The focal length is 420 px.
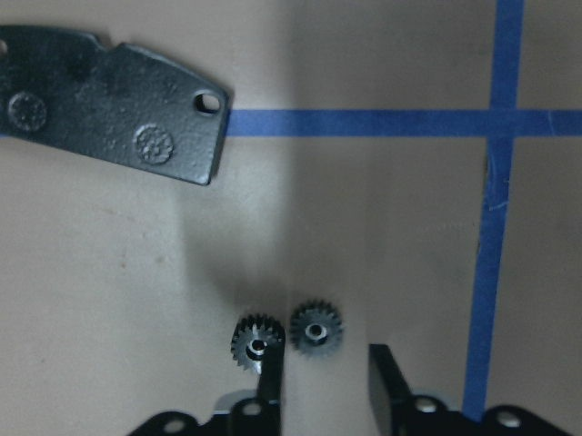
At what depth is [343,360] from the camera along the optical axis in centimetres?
18.1

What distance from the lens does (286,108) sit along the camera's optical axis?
158mm

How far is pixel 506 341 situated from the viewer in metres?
0.180

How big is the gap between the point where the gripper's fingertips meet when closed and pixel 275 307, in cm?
3.3

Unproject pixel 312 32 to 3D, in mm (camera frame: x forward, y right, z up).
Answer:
(152, 7, 68)

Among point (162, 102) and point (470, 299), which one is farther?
point (470, 299)

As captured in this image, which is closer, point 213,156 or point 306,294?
point 213,156

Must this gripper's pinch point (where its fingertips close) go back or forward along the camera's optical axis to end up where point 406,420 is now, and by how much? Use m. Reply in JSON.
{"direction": "back", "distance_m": 0.053}

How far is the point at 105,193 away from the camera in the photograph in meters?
0.164

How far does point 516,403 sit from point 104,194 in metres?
0.197

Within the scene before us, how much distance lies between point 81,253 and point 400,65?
0.472 ft

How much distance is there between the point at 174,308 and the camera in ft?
0.575

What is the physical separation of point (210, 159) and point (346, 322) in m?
0.087

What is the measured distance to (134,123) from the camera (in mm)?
151

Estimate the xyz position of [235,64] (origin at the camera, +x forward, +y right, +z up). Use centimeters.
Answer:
(15.4, -2.1, 5.7)

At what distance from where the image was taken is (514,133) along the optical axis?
0.161 meters

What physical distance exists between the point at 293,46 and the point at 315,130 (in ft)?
0.101

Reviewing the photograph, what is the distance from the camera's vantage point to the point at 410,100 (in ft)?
0.517

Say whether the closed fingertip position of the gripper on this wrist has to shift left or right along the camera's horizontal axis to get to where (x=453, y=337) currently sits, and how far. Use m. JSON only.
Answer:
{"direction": "right", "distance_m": 0.055}

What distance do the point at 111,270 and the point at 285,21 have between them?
11.8cm

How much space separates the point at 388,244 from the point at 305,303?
4.2 centimetres

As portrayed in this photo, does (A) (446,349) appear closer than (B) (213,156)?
No

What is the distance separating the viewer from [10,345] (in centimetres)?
17.8

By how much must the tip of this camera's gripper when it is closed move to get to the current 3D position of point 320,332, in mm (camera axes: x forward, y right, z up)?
(16, -1, 10)

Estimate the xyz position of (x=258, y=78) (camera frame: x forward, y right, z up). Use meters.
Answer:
(0.156, -0.013, 0.052)
